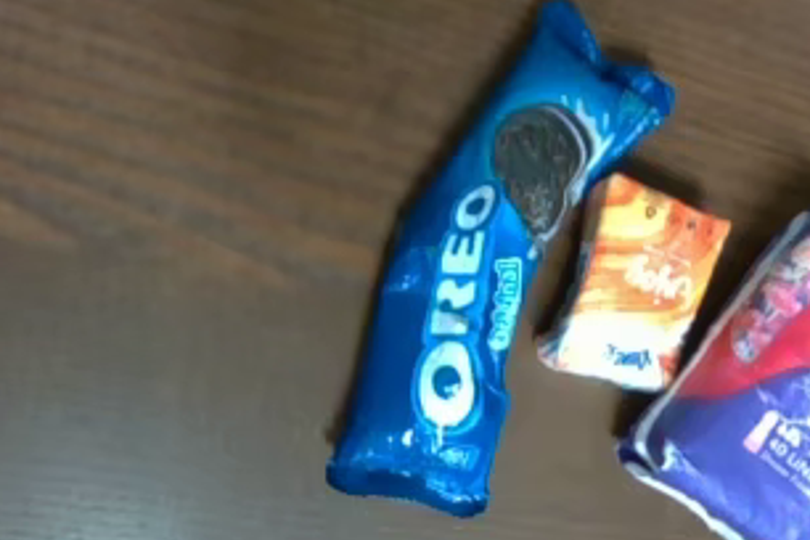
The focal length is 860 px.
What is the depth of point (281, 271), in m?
0.31
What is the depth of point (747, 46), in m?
0.36
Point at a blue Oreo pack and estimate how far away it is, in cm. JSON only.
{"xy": [581, 104], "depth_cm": 30.7}
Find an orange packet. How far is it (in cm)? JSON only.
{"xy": [649, 247], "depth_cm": 31.6}
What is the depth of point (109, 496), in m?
0.30
